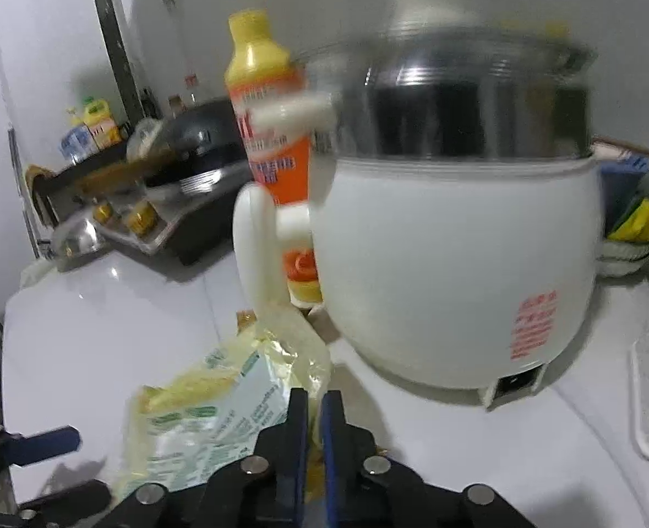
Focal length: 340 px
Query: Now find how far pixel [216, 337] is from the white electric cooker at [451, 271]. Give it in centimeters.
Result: 21.6 cm
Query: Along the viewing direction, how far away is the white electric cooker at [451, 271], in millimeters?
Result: 120 mm
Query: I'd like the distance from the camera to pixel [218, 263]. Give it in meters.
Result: 0.391 m
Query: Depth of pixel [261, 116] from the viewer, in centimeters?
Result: 14.0 cm
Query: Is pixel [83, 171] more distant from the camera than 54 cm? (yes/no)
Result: Yes
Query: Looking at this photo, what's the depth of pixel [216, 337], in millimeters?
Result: 273 mm
